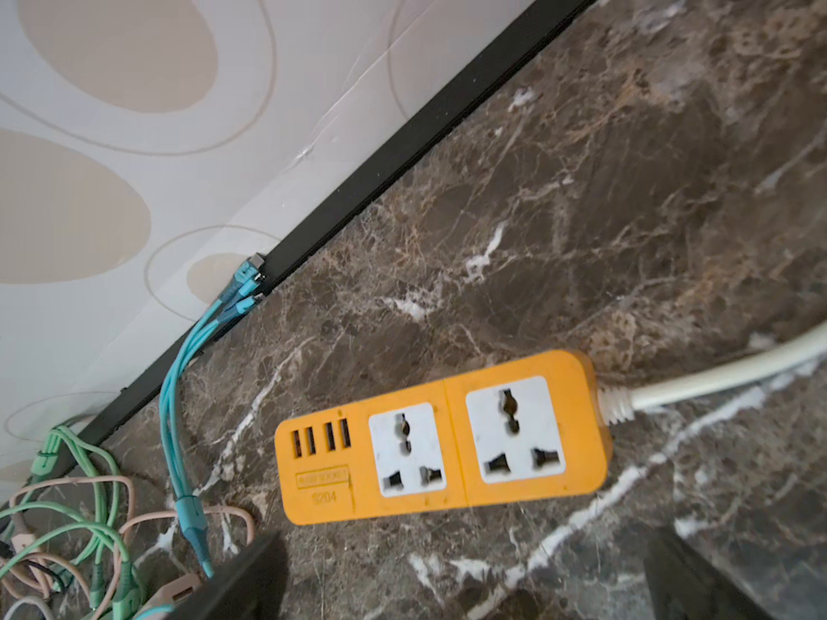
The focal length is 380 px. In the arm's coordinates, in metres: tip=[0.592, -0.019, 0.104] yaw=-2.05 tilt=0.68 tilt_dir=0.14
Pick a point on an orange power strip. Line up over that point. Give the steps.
Orange power strip: at (498, 434)
Spot straight below the gripper: (523, 484)
Offset right in the image ≈ -0.010 m
Offset up in the image ≈ 0.017 m
Image right, in the arm's axes = (cos(yaw), sin(yaw)) = (cos(-2.05), sin(-2.05)) = (-0.461, -0.887)
Image up, in the arm's axes = (-sin(yaw), cos(yaw)) = (0.887, -0.461)
Move = offset right * image right + offset up * image up = -0.010 * (-0.461, -0.887) + 0.017 * (0.887, -0.461) = (0.020, 0.001) m
Target = tip + move = (0.592, -0.019) + (0.020, 0.001) = (0.612, -0.018) m
Distance to move = sqrt(0.020^2 + 0.001^2) = 0.02002 m
Already lined up (within 0.02 m)? 0.02002 >= 0.02, so no
